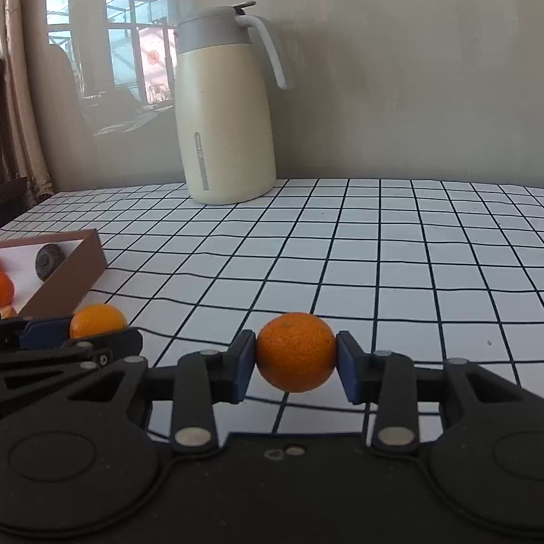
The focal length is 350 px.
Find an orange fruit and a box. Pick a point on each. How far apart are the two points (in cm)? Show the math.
Orange fruit: pixel (295, 346), depth: about 12.6 cm
Box: pixel (82, 267), depth: about 29.1 cm
Difference across the image: about 21.0 cm
Depth difference = 29.1 - 12.6 = 16.5 cm
Total distance = sqrt(difference across the image^2 + depth difference^2) = sqrt(21.0^2 + 16.5^2) = 26.7 cm
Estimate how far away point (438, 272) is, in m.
0.282
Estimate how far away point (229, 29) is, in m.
0.364
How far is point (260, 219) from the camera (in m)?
0.410
